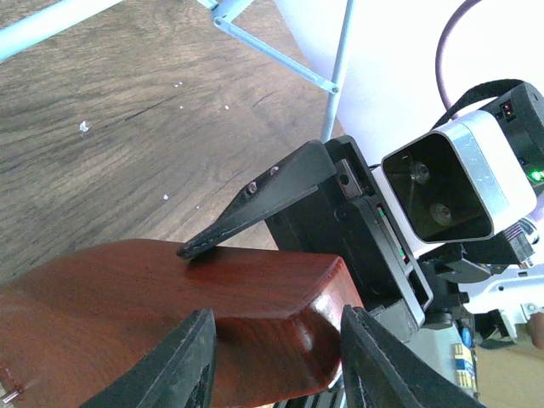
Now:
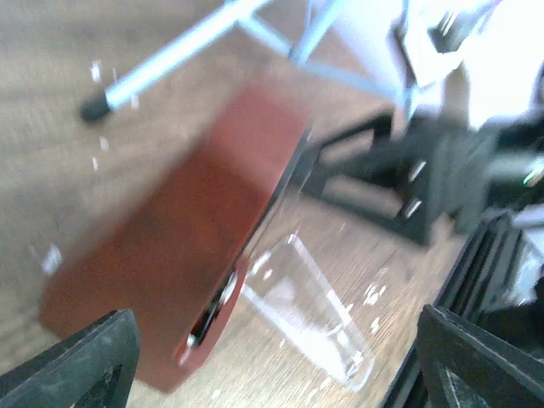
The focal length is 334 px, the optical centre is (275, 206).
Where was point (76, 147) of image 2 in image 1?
out of view
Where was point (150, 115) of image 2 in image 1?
[24, 79]
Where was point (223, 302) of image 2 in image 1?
hidden
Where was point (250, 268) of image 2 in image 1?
hidden
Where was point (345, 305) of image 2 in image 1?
hidden
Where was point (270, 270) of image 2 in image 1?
hidden
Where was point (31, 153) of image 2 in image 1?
out of view
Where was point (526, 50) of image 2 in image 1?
[431, 42]
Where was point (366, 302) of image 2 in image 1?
hidden
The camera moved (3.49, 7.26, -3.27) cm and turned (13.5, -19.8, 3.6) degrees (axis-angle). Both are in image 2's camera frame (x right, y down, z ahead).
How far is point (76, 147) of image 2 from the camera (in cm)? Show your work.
Same point in image 1: out of view, so can't triangulate
Estimated depth ≈ 27.8 cm
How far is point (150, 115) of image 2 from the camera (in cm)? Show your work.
Same point in image 1: (24, 79)
Lens distortion: small
With the camera's turn undone = (24, 79) rotated by (-13.5, 19.8, -3.6) degrees = (176, 186)
Parallax in y = 186 - 115 = 71 px
Pixels from centre = 186 - 206 = -20 px
Depth = (focal length · move down - pixels from centre · move ahead) / parallax = (334 · 7.26 - (-20) · (-3.27)) / 71 = (2424.84 - 65.4) / 71 = 2359.44 / 71 = 33.2 cm
